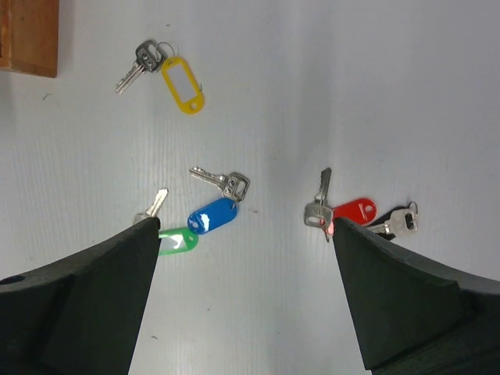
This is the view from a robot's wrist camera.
(1) Test item: indicate whether the yellow tag at [177, 74] is located left or right of the gripper.
A) right
B) left
Solution: B
(2) right shift needed to reach the red-tagged key at [360, 210]?
A) Yes
B) No
Solution: A
(3) By how much should the gripper move forward to bring its tips level with the blue tag at [221, 211]?
A) 0.14 metres
B) 0.07 metres
Solution: B
(4) Please estimate how far the yellow tag at [177, 74] lies ahead of the gripper tips along its pointing axis.
A) 0.15 metres
B) 0.08 metres
C) 0.29 metres
Solution: A
(5) What lateral offset separates the blue tag at [221, 211] from the gripper's fingertips?
A) 0.02 metres to the left
B) 0.02 metres to the right
Solution: A
(6) Along the line the hand is pointing, how far ahead of the fingertips does the red-tagged key at [360, 210] lie?
A) 0.07 metres
B) 0.03 metres
Solution: A
